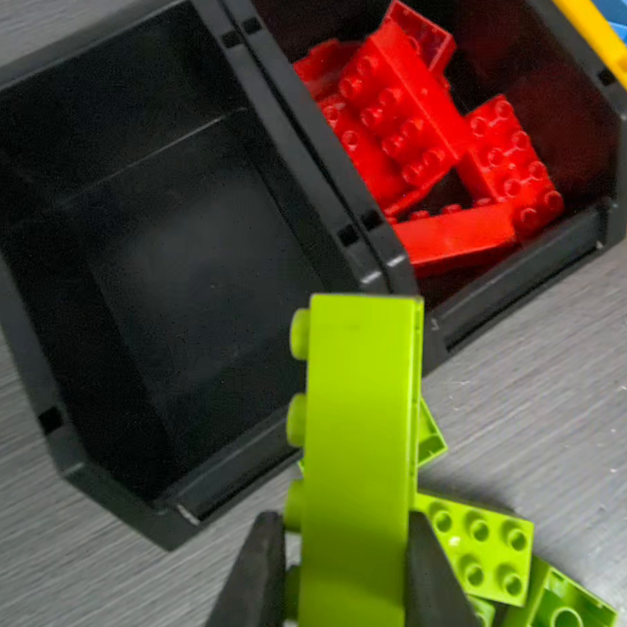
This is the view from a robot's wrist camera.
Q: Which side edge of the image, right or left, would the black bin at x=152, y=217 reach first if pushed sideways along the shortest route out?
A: Left
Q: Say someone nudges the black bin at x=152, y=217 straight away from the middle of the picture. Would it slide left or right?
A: Left
